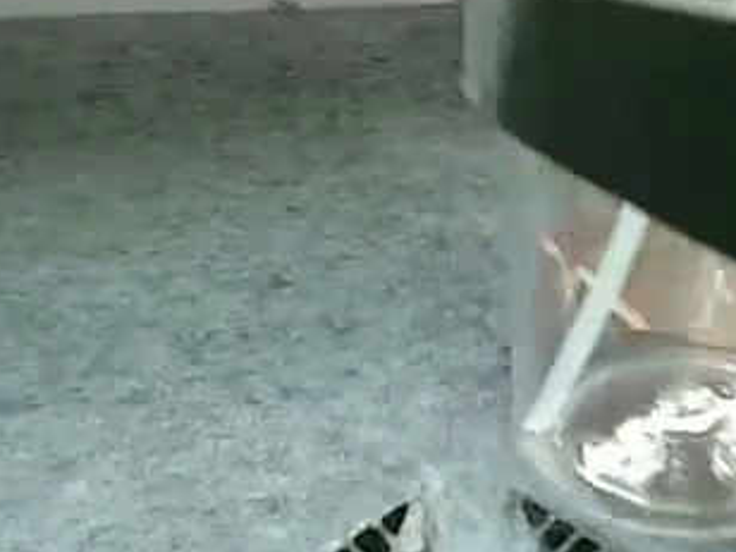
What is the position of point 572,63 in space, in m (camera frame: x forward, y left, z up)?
(0.081, -0.015, 0.016)

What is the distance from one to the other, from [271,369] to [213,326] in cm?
2.4

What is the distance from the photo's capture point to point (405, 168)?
0.397 metres

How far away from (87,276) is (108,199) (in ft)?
0.134

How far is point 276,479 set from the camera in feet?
0.885

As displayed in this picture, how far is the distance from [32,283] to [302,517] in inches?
4.53

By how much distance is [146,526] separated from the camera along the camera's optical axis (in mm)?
254

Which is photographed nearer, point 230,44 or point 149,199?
point 149,199

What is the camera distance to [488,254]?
0.358m

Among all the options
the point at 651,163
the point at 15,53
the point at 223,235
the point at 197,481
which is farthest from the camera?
the point at 15,53

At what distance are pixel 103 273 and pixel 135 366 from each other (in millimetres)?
43

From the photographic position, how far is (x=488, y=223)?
1.227 ft

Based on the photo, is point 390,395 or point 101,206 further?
point 101,206

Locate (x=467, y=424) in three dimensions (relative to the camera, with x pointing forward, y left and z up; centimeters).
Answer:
(29.2, -2.7, -4.0)

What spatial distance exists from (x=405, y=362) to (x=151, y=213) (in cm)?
10.1

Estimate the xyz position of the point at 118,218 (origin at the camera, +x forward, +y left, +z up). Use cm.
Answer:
(35.2, 7.7, 1.7)

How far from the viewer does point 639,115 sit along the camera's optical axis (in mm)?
76

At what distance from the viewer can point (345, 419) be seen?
0.949 feet

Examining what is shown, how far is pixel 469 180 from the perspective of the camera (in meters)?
0.396

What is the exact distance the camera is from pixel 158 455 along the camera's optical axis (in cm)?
27.3

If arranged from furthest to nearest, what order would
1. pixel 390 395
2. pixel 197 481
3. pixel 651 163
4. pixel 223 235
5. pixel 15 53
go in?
pixel 15 53 > pixel 223 235 > pixel 390 395 > pixel 197 481 > pixel 651 163

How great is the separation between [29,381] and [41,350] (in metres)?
0.012
